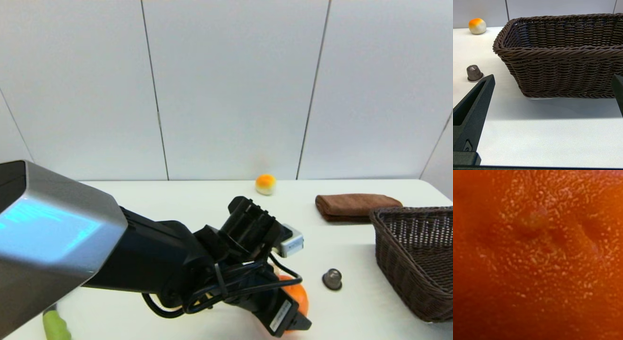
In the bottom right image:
| measured depth of the spot at column 487, row 325 | 6.9cm |
| the spot at column 530, row 189 distance from lens | 6.9cm |
| true distance the spot at column 520, row 332 to the spot at column 598, row 230 | 2.4cm |
| Euclidean distance the spot at column 530, row 189 to the spot at column 517, row 330 | 2.6cm |
| depth at the spot at column 598, row 230 | 7.2cm |
| d(the spot at column 584, row 183, the spot at column 487, row 325) | 3.2cm |
| depth to the spot at column 572, row 218 | 7.0cm |
